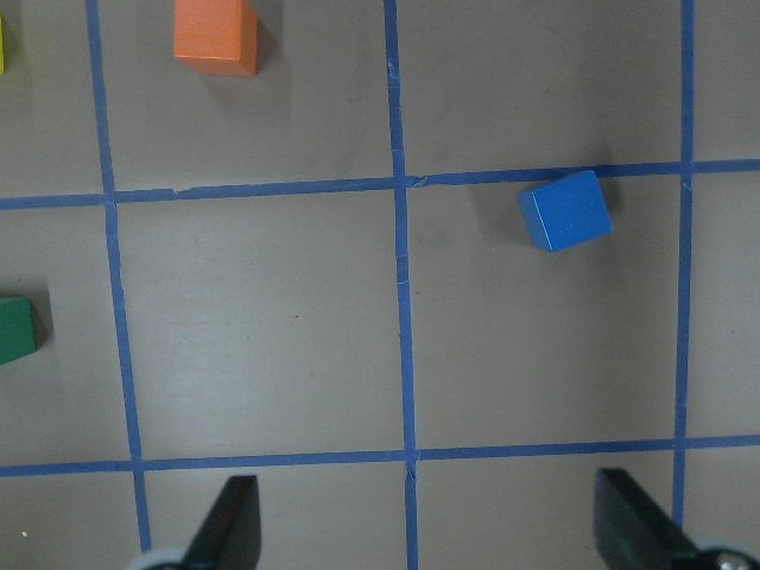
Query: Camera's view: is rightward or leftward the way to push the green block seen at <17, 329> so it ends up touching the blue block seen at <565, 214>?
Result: rightward
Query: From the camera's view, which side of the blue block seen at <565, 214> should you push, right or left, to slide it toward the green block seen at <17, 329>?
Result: right
